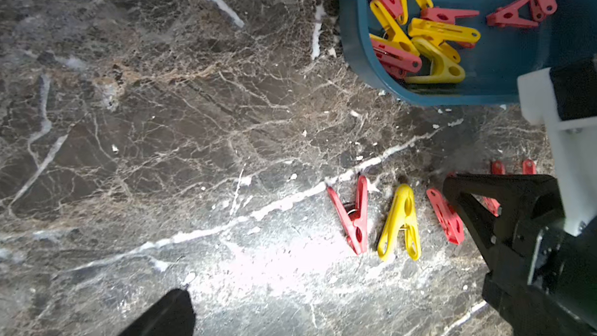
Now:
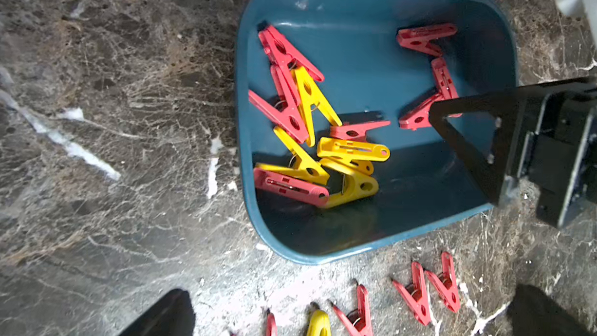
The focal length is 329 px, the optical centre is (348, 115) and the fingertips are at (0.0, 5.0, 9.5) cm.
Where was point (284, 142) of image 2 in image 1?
[378, 18]
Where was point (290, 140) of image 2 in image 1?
[385, 13]
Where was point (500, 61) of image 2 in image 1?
out of view
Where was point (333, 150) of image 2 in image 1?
[425, 28]
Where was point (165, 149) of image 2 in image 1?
[279, 8]
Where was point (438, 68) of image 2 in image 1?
out of view
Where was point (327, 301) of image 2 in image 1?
[412, 180]
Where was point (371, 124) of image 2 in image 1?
[461, 11]
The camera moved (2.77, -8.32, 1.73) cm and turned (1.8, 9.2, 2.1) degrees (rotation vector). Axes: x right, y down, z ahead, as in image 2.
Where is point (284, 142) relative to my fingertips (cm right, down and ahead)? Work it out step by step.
Match in image 1: (378, 18)
Lens distortion: small
With the camera's turn undone = (378, 18) rotated by (-1.8, -9.2, -2.1) degrees = (322, 29)
Shift in y = 29 − 142 = -113 px
Pixels from centre = 29 − 115 = -86 px
Depth = (focal length × move down − pixels from centre × move ahead) / shift = (329 × (-8.32) − (-86) × 1.73) / (-113) = (-2737.28 − (-148.78)) / (-113) = -2588.5 / (-113) = 22.9 cm
Right of the camera = (x − centre x) × depth / focal length = (284 − 348) × 22.9 / 329 = -4.5 cm
Down from the camera = (y − centre y) × depth / focal length = (142 − 115) × 22.9 / 329 = 1.9 cm
Offset = (right, down, depth) − fingertips = (-4.5, 1.9, 22.9) − (0.0, 5.0, 9.5) = (-4.5, -3.1, 13.4) cm
Would closing now pinch that exact spot? no
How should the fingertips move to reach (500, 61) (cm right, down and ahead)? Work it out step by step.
Match in image 1: out of view, so can't triangulate
Depth ≈ 30.0 cm
Right of the camera ≈ 13.9 cm
Down from the camera ≈ -4.6 cm
Offset = (right, down, depth) − fingertips = (13.9, -4.6, 30.0) − (0.0, 5.0, 9.5) = (13.9, -9.6, 20.5) cm
Would closing now pinch that exact spot? no
